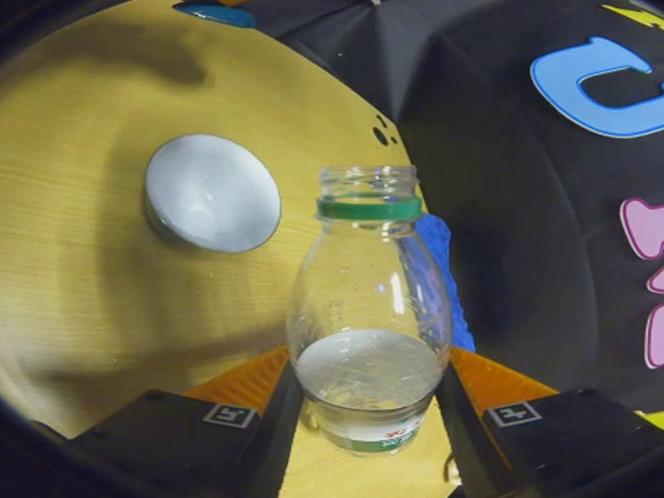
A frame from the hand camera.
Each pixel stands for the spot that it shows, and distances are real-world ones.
point-to-point distance the spot at pixel <410, 315>–the spot at pixel <602, 317>: 0.488 meters.
point-to-point distance the spot at pixel <315, 377>–the spot at pixel <393, 424>: 0.040 meters.
point-to-point distance the spot at pixel <345, 231>–the spot at pixel <581, 287>: 0.504 meters.
the spot at pixel <410, 315> compared to the spot at pixel <581, 287>, nearer: The spot at pixel <410, 315>.
measured depth of the spot at pixel <509, 409>: 0.067 meters.
